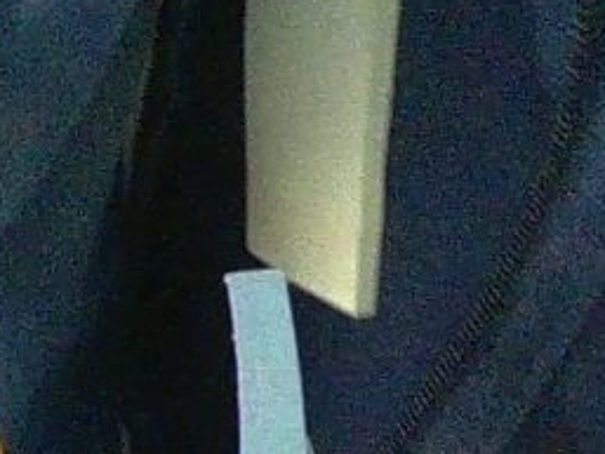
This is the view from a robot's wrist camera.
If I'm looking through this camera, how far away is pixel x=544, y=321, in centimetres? 14.3 cm
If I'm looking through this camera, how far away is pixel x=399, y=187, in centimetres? 17.3 cm
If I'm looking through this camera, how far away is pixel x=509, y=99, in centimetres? 14.8 cm
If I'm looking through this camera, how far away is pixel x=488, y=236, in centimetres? 15.3 cm
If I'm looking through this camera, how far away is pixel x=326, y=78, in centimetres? 18.4 cm
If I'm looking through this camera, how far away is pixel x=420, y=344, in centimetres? 17.0 cm
